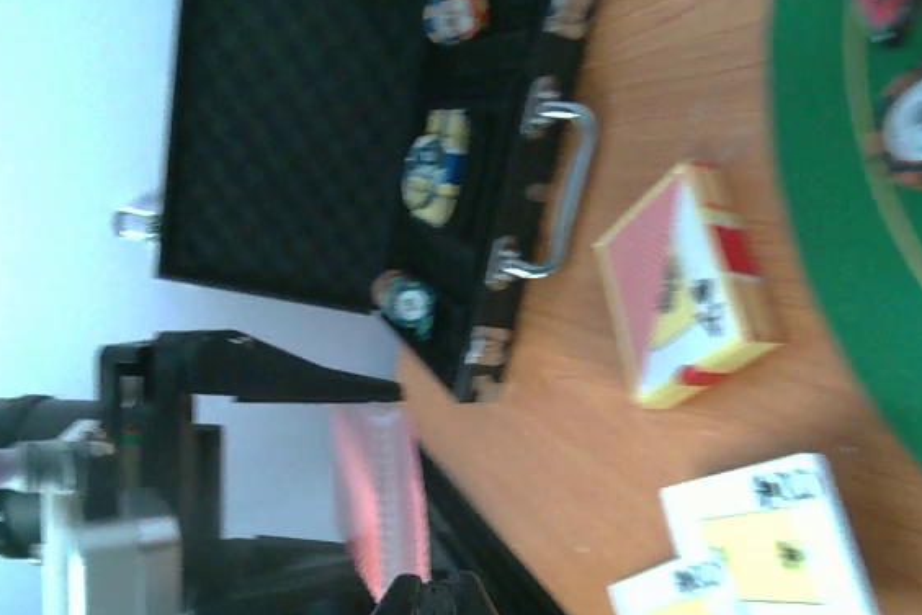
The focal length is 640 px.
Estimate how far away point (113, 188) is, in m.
0.56
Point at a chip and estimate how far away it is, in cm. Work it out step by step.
Location: (914, 138)
Edges: (913, 71), (913, 187)
Size in pixels = 187 - 71 = 116 px
True size ≈ 3.7 cm
Depth = focal length · true size / size in pixels = 640 · 3.7 / 116 = 20.4 cm
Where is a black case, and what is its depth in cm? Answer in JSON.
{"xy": [308, 92], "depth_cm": 54.4}
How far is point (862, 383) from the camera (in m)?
0.22
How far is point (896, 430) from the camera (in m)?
0.21
